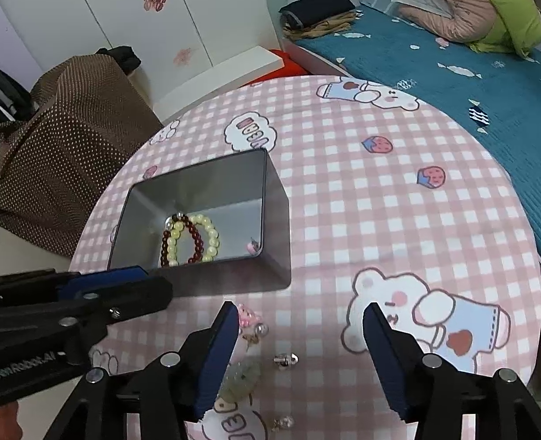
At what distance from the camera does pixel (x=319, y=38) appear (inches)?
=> 40
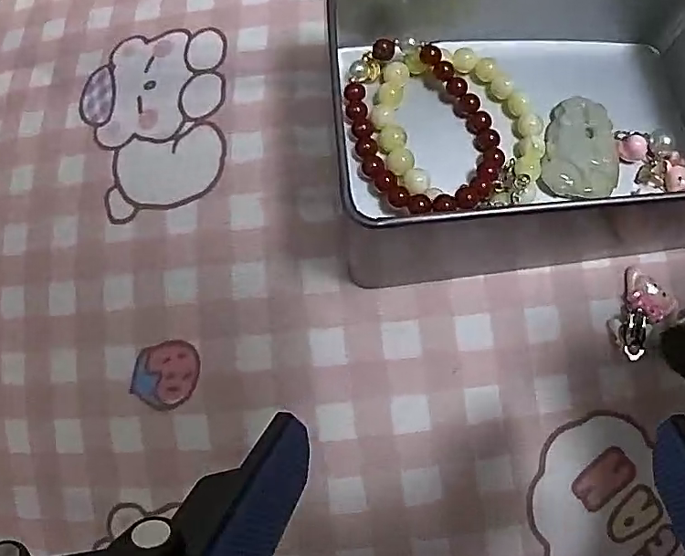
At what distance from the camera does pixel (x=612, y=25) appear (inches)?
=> 7
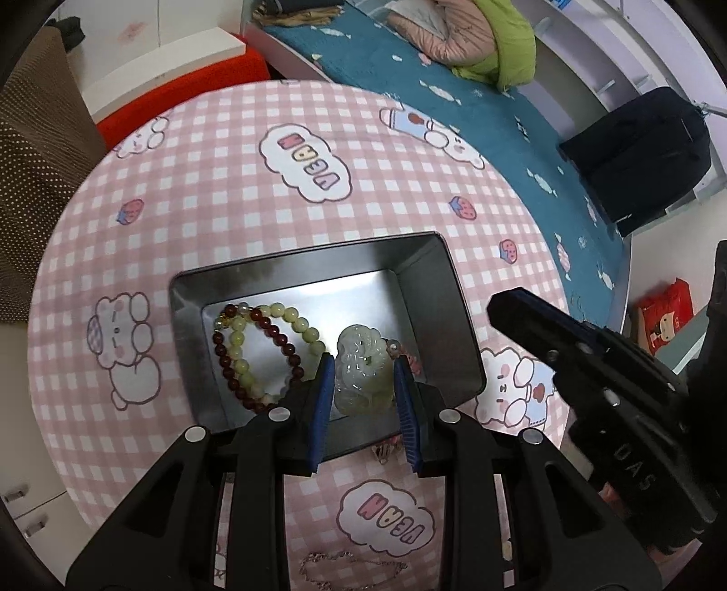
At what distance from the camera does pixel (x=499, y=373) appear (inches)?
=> 9
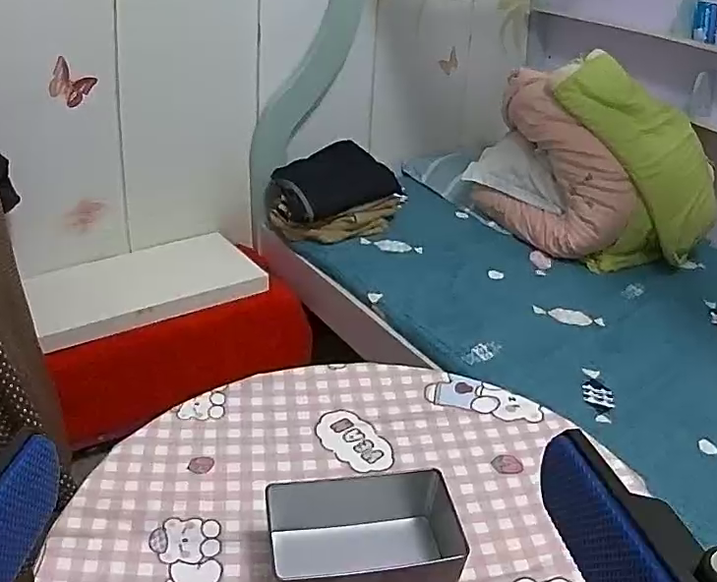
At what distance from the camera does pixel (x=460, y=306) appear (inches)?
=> 54
